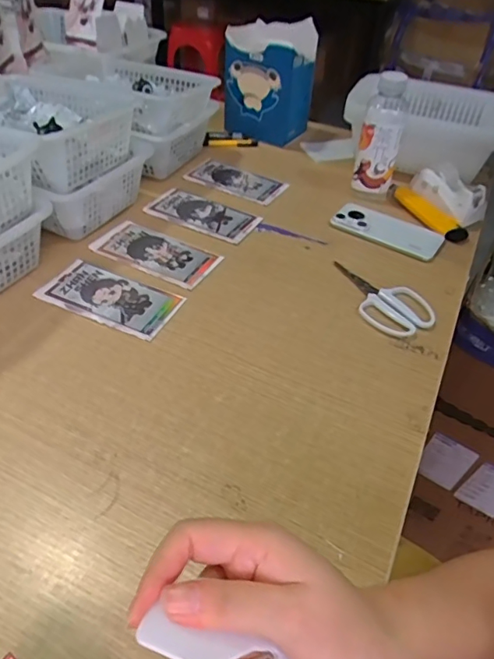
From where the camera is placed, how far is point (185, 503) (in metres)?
0.414

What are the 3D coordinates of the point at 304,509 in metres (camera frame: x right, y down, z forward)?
(0.049, 0.153, 0.416)

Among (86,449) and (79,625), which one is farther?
(86,449)

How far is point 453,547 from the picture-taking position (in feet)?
3.273

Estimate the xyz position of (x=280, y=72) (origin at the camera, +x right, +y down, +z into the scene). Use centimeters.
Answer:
(6.1, -46.0, 87.8)

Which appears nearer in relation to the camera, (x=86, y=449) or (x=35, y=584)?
(x=35, y=584)

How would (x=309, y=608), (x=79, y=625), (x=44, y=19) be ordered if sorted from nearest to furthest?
(x=309, y=608), (x=79, y=625), (x=44, y=19)

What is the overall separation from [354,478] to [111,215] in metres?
0.510

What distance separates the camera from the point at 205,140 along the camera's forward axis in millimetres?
941

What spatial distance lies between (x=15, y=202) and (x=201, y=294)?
236 mm

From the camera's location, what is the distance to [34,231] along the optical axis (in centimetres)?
58.9

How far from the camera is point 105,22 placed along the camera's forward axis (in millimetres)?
1026

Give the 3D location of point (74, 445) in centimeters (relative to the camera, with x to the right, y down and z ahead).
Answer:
(-15.9, 10.6, 44.9)

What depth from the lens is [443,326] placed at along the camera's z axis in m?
0.592

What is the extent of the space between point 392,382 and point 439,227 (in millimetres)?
345

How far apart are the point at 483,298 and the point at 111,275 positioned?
0.527 meters

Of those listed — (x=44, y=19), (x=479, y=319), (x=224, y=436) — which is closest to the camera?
(x=224, y=436)

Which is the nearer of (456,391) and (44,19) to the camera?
(456,391)

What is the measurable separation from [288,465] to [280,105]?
721 mm

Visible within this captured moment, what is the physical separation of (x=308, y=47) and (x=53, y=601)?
3.233 ft

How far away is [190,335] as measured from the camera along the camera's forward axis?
1.845 feet

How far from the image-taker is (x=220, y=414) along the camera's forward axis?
48.2 centimetres

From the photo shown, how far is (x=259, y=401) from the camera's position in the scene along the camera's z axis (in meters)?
0.498
